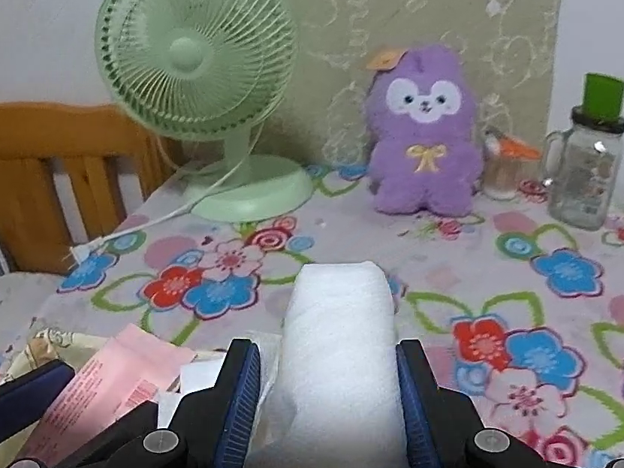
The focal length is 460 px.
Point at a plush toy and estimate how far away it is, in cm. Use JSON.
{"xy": [424, 133], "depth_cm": 52.3}
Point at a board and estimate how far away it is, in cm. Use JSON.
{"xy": [508, 36], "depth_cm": 55.1}
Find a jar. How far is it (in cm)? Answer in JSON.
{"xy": [589, 173], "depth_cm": 48.2}
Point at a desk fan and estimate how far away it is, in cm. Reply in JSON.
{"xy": [195, 60], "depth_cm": 40.7}
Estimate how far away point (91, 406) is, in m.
0.147
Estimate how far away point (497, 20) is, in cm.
54.3
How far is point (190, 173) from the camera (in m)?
0.671
